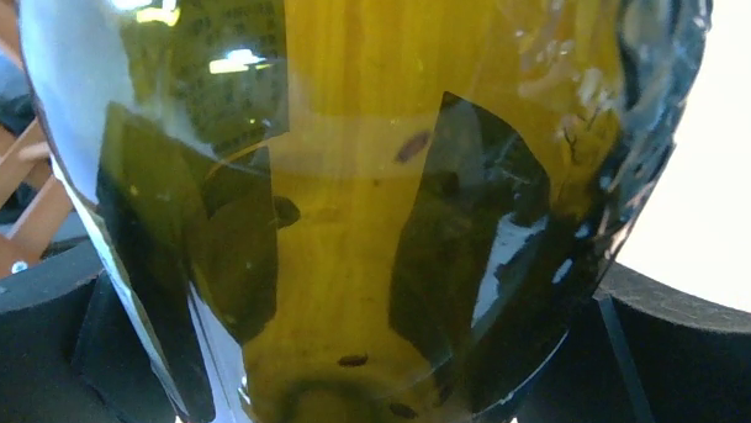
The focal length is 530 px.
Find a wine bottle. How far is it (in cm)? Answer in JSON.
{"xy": [364, 31], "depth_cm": 5.5}
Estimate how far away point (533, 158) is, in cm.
6.2
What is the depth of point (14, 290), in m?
0.075
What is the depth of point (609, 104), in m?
0.064
